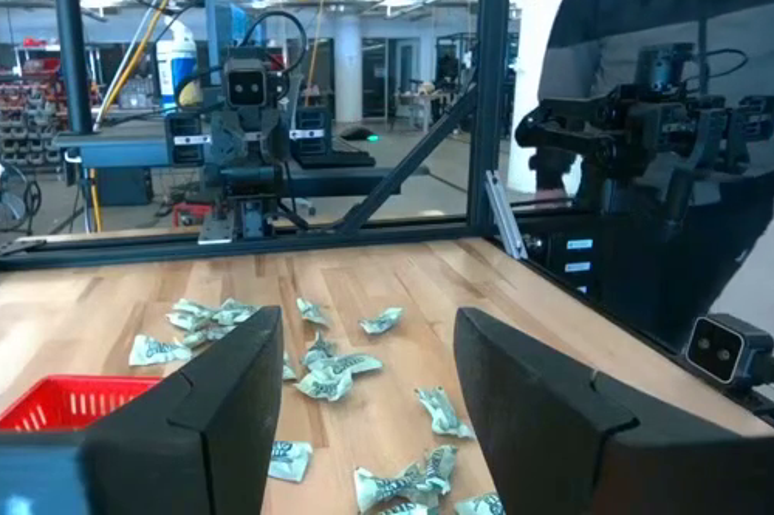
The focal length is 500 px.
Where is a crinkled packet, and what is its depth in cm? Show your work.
Location: (291, 452)
Opposite edges: (286, 480), (293, 443)
Size in the image = sqrt((293 - 286)^2 + (480 - 443)^2) = 38 px
Real size: about 2.1 cm
Distance = focal length * real size / size in the image = 500 * 2.1 / 38 = 27.6 cm
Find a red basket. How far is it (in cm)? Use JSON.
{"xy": [67, 399], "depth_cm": 33.1}
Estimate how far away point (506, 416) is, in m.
0.082
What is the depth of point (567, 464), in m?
0.066
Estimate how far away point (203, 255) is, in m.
0.569
